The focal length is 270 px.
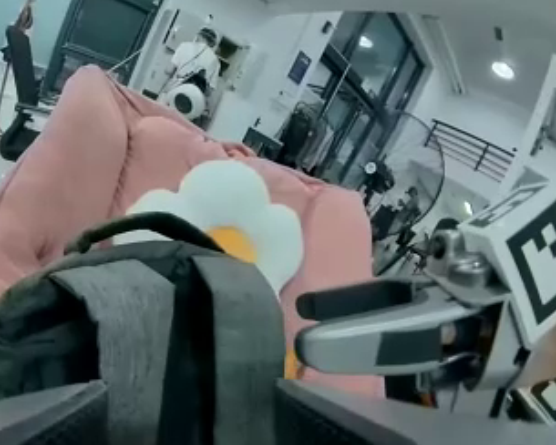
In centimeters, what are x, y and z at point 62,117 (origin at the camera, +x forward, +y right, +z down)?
(29.7, -28.7, -15.7)

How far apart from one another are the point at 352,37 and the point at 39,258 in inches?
242.50

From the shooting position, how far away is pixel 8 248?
0.206 meters

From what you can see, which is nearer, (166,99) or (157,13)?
(166,99)

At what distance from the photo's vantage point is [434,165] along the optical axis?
7.328 meters

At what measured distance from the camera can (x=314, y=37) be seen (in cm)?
404.2

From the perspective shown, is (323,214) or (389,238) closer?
(323,214)

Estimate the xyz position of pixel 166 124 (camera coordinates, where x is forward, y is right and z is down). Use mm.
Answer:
(449, -188, -178)

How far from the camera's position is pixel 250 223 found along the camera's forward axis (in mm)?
465

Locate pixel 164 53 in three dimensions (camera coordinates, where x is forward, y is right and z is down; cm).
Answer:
(245.7, -105.5, -177.3)

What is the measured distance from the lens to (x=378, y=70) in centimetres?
572.7

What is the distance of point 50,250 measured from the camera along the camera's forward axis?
0.260 m

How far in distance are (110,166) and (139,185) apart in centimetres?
5.8

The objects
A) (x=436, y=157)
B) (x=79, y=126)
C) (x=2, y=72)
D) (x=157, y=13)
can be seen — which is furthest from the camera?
(x=436, y=157)

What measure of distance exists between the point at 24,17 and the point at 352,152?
6139 mm

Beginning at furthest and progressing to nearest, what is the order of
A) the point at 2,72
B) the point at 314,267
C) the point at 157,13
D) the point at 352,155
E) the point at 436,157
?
the point at 436,157, the point at 352,155, the point at 157,13, the point at 2,72, the point at 314,267

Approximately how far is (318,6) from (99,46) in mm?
2671

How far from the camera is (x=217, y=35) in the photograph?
2.547 m

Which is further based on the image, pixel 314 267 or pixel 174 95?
pixel 174 95

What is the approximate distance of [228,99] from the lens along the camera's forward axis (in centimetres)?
317.8

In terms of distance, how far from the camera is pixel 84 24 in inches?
93.02

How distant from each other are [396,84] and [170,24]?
5.632 metres

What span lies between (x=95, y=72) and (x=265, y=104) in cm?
402.7
